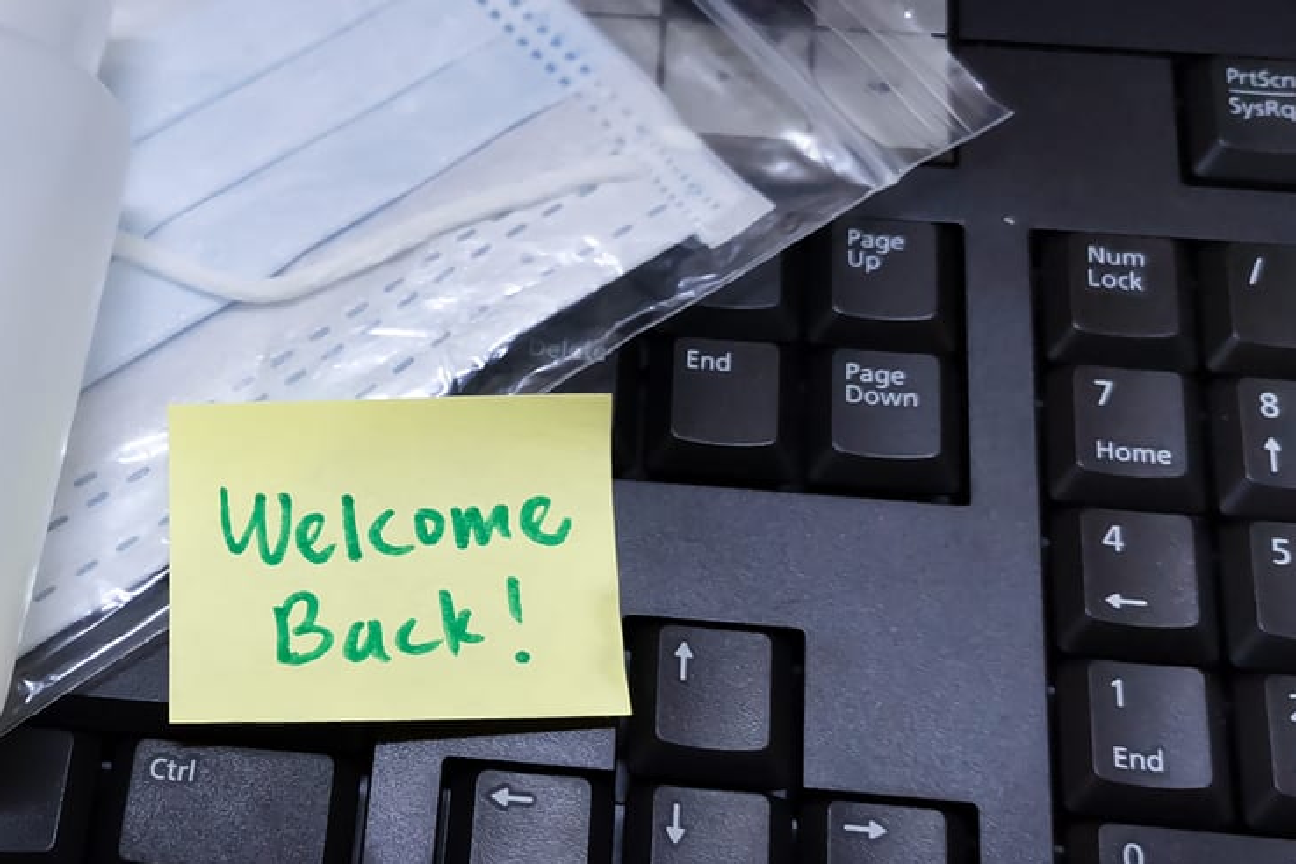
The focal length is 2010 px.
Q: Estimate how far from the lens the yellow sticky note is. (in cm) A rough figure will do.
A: about 23 centimeters
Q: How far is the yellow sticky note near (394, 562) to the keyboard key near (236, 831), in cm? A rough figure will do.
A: about 4 centimeters
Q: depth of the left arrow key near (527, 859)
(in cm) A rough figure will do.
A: about 21 centimeters
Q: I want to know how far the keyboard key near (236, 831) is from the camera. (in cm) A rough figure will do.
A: about 21 centimeters
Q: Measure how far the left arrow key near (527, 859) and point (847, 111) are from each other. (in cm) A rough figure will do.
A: about 10 centimeters
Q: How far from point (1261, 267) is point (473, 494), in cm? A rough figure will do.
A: about 10 centimeters
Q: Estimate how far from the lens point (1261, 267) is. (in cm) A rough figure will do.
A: about 23 centimeters
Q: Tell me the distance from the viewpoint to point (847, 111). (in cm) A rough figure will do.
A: about 25 centimeters
